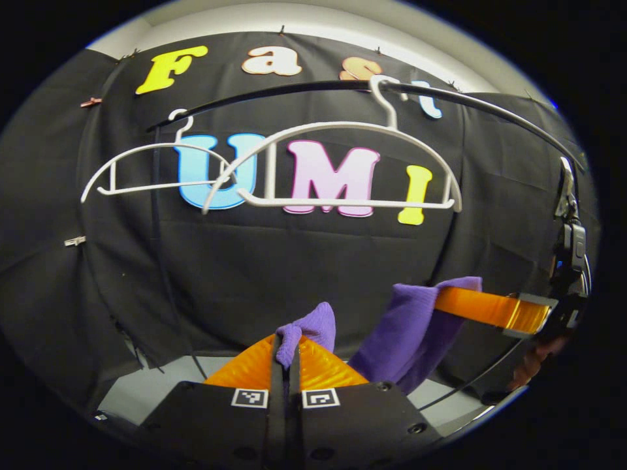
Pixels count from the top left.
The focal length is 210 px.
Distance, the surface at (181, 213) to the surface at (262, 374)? About 28.5 inches.
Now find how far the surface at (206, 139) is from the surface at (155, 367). Looks like 49.3 inches.
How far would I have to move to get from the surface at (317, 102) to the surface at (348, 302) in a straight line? Estimated: 37.6 inches.
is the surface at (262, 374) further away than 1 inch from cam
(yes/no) Yes
